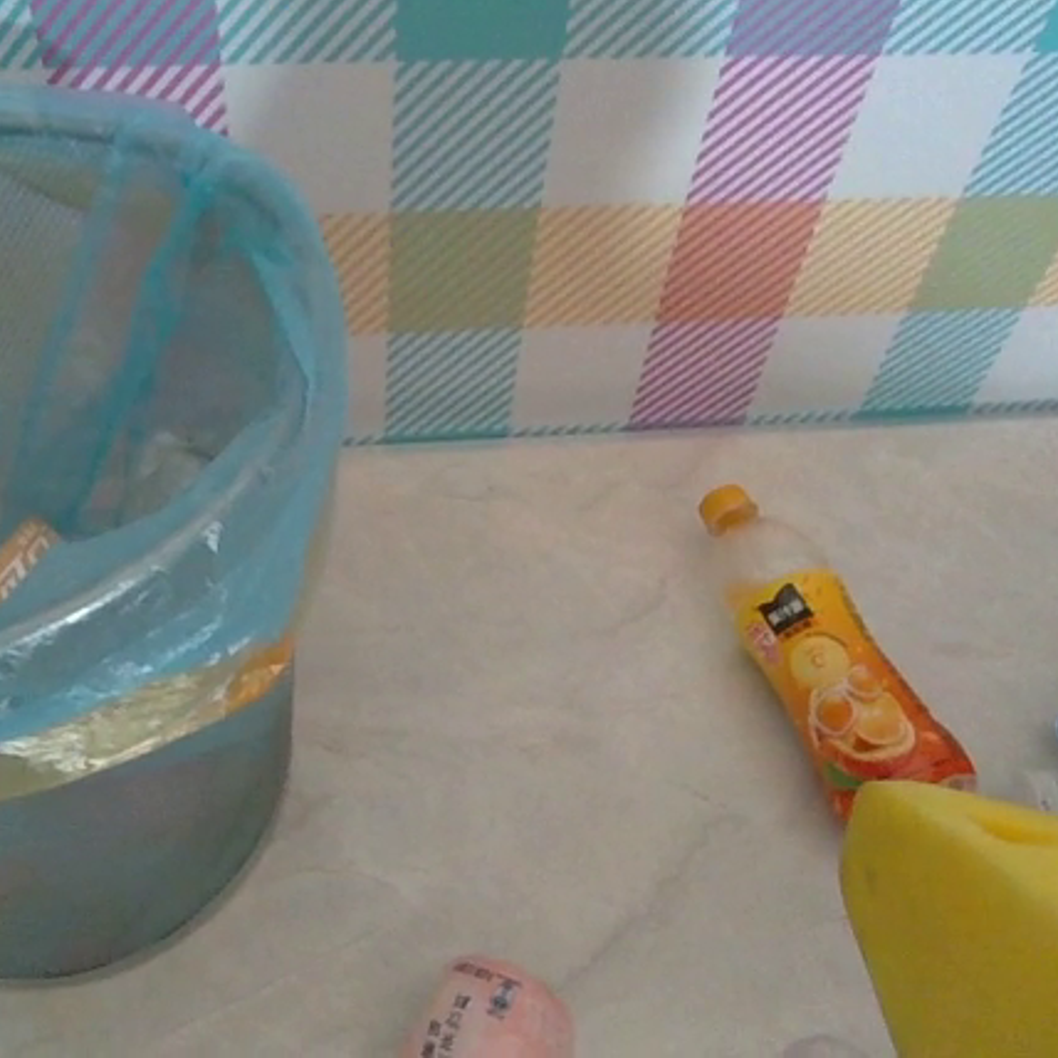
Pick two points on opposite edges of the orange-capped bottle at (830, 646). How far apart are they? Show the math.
Physical size: about 5.6 cm
Edge pixels: (774, 688), (864, 623)
Size in pixels = sqrt((864 - 774)^2 + (688 - 623)^2) = 111 px
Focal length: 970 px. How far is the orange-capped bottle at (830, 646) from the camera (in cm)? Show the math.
Distance from the camera = focal length * physical size / size in pixels = 970 * 5.6 / 111 = 48.9 cm
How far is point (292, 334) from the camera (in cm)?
28.3
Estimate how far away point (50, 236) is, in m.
0.398
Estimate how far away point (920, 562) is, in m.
0.599
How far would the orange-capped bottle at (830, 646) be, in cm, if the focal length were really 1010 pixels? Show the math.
Distance from the camera = focal length * physical size / size in pixels = 1010 * 5.6 / 111 = 51.0 cm
